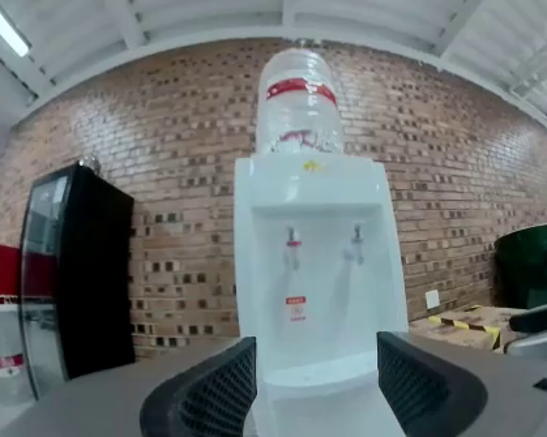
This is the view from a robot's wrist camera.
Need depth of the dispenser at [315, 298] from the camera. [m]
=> Approx. 0.323 m.
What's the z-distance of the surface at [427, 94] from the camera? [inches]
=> Approx. 47.0 in.
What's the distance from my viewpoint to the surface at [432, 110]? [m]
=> Approx. 1.144 m.
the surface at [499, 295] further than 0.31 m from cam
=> Yes.
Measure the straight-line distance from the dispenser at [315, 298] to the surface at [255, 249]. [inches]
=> Approx. 5.3 in.
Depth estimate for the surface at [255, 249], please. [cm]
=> Approx. 32.8 cm.
